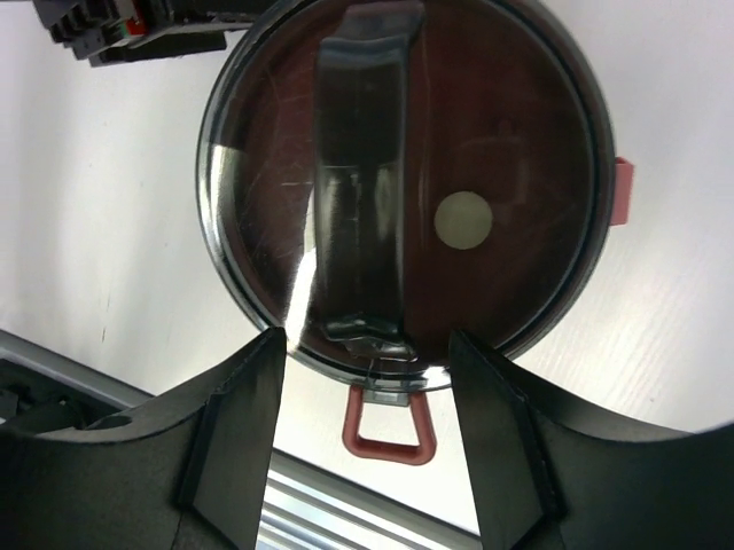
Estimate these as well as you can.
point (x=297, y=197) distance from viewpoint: 6.3 inches
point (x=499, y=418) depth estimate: 3.7 inches
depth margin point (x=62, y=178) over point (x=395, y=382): 9.1 inches
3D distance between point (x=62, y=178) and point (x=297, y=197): 13.7 inches
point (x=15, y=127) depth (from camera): 15.4 inches
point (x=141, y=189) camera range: 14.9 inches
